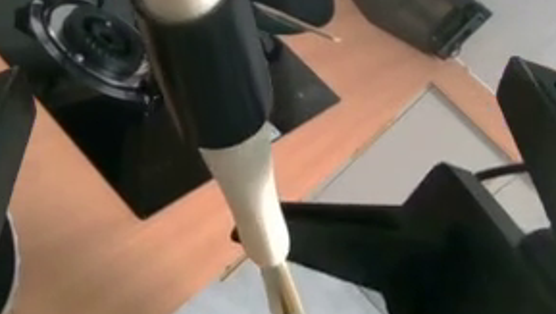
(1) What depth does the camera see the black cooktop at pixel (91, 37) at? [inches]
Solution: 26.7
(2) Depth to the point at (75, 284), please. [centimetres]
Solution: 50.8
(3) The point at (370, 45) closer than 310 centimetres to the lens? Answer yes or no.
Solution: Yes
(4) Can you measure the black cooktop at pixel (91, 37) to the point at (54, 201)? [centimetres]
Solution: 21.9
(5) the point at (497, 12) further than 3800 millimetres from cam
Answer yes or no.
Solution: No
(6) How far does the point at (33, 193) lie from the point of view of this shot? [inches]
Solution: 20.9
